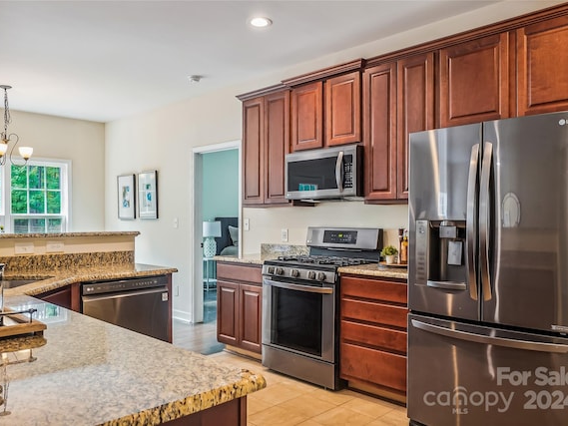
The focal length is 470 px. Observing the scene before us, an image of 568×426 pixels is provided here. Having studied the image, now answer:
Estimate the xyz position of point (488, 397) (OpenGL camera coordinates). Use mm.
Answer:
(1015, -916, -2340)

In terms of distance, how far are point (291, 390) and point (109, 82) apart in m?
3.48

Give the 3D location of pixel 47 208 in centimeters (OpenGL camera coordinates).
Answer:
(-317, 7, -628)

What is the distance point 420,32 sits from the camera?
3.44m

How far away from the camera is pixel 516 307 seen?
7.35 feet

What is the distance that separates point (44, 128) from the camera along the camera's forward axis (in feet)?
20.3

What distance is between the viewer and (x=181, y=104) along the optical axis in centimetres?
553

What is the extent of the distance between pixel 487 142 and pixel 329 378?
184 cm

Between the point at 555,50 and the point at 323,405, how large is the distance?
2458 mm

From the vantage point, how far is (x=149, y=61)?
4112 millimetres

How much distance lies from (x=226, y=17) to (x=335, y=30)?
819 mm

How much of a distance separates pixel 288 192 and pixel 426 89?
1.36 meters

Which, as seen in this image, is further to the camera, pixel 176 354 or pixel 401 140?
pixel 401 140

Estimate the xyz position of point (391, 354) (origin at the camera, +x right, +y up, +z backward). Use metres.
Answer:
(0.67, -0.88, -2.91)

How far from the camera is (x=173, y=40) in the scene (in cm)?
361

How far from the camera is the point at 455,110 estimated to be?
288cm

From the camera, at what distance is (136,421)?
0.86 metres

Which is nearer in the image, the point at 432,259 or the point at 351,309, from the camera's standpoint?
the point at 432,259

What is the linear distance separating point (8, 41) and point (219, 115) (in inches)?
79.9

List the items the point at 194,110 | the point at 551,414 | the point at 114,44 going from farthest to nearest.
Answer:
1. the point at 194,110
2. the point at 114,44
3. the point at 551,414

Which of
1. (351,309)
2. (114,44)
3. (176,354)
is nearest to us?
(176,354)

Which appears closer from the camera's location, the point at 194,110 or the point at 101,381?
the point at 101,381

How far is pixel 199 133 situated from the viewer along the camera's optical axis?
5.26 meters
